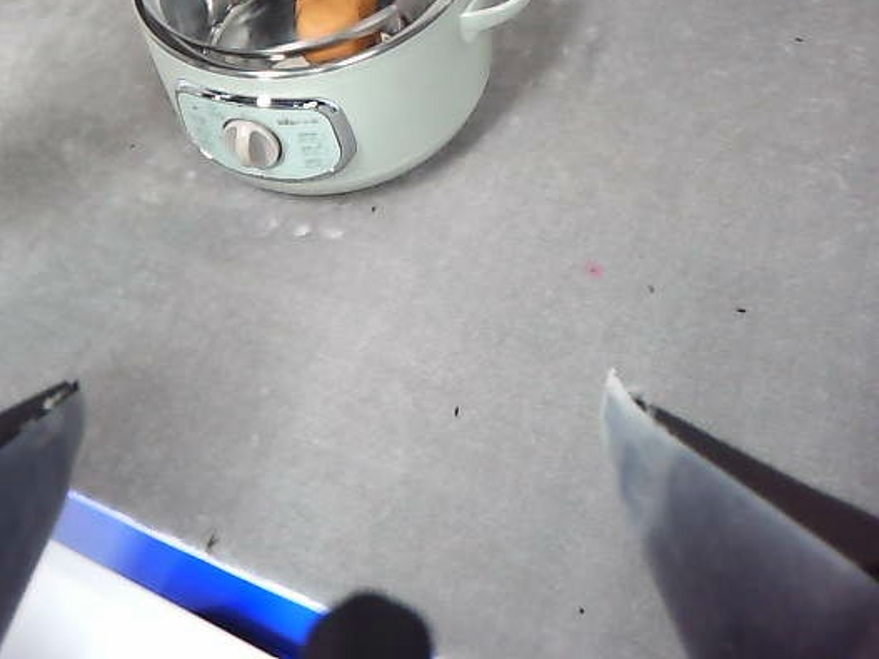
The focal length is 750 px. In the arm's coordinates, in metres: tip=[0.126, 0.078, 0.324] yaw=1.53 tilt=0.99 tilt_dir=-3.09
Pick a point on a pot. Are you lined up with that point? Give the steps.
Pot: at (362, 124)
Spot straight below the gripper: (433, 653)
Offset right in the picture ≈ -0.028 m
Offset up in the picture ≈ 0.287 m
Picture right, in the arm's axes = (cos(yaw), sin(yaw)) = (cos(1.53), sin(1.53)) = (0.041, 0.999)
Picture up, in the arm's axes = (-sin(yaw), cos(yaw)) = (-0.999, 0.041)
Move = offset right × picture right + offset up × picture up = -0.028 × (0.041, 0.999) + 0.287 × (-0.999, 0.041) = (-0.288, -0.016) m
Goal = tip + move = (0.126, 0.078) + (-0.288, -0.016) = (-0.162, 0.062) m
Distance to move = √((-0.288)² + (-0.016)²) = 0.288 m
Lined up (within 0.02 m)? 0.288 ≥ 0.02, so no
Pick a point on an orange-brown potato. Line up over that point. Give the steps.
Orange-brown potato: at (337, 4)
Spot straight below the gripper: (433, 653)
Offset right in the picture ≈ -0.044 m
Offset up in the picture ≈ 0.386 m
Picture right, in the arm's axes = (cos(yaw), sin(yaw)) = (cos(1.53), sin(1.53)) = (0.041, 0.999)
Picture up, in the arm's axes = (-sin(yaw), cos(yaw)) = (-0.999, 0.041)
Move = offset right × picture right + offset up × picture up = -0.044 × (0.041, 0.999) + 0.386 × (-0.999, 0.041) = (-0.387, -0.028) m
Goal = tip + move = (0.126, 0.078) + (-0.387, -0.028) = (-0.261, 0.050) m
Distance to move = √((-0.387)² + (-0.028)²) = 0.388 m
Already lined up (within 0.02 m)? 0.388 ≥ 0.02, so no
